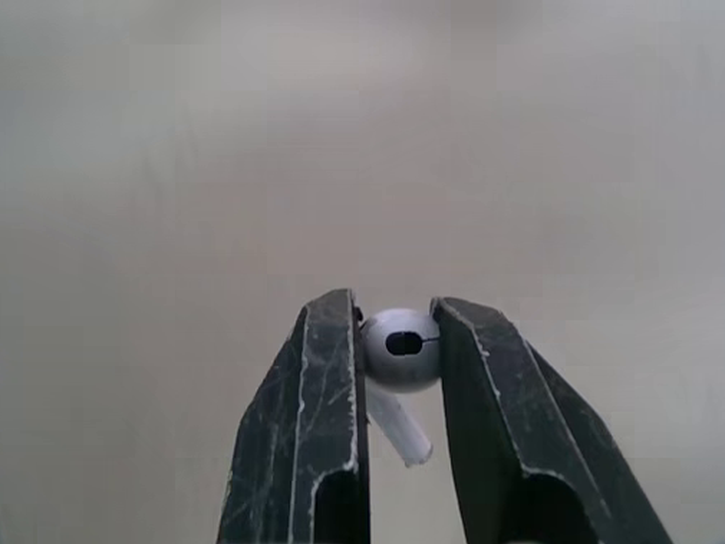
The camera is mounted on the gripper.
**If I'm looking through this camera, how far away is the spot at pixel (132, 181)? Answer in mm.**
Estimated at 191 mm.

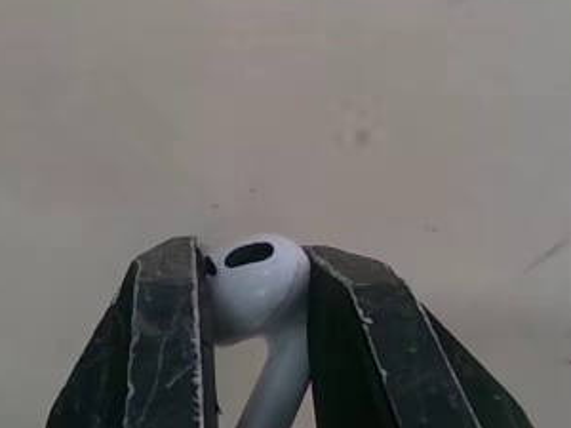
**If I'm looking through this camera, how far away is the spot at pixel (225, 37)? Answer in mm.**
Estimated at 117 mm.

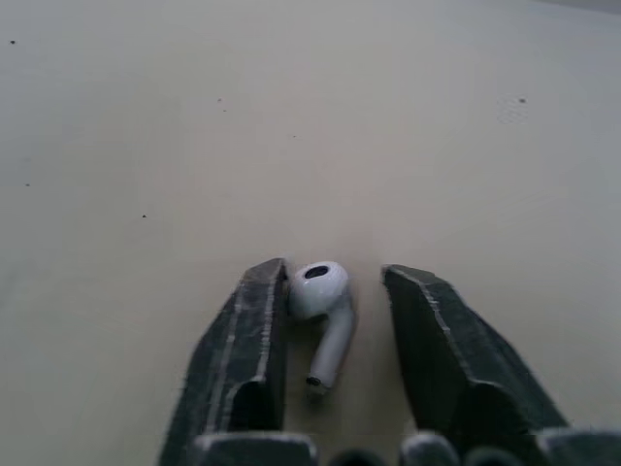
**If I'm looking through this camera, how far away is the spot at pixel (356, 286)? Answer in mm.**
Estimated at 103 mm.

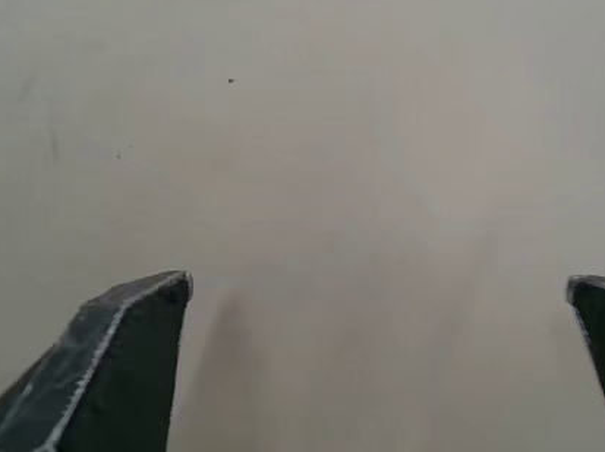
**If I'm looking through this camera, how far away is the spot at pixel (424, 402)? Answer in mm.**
Estimated at 127 mm.

